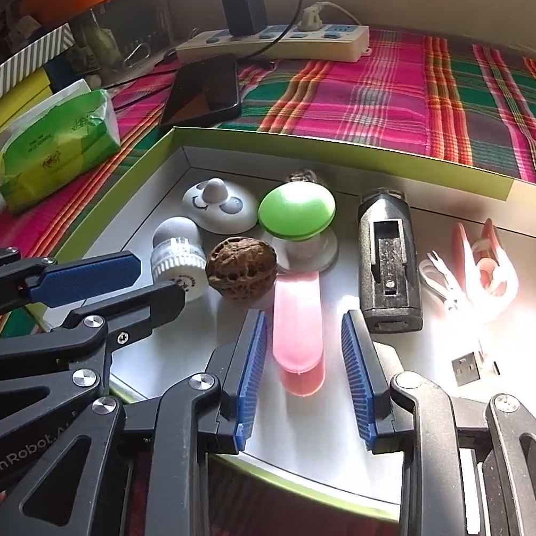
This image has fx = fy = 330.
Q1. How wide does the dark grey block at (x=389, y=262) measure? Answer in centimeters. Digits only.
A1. 2.4

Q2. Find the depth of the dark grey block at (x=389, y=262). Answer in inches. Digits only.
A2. 5.1

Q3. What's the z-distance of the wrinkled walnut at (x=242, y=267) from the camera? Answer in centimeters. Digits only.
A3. 13.3

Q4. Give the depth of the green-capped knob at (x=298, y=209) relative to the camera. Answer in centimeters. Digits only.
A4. 14.0

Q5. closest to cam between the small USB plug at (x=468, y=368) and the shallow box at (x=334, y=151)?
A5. small USB plug

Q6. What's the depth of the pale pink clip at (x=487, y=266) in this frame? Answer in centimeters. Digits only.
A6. 12.8

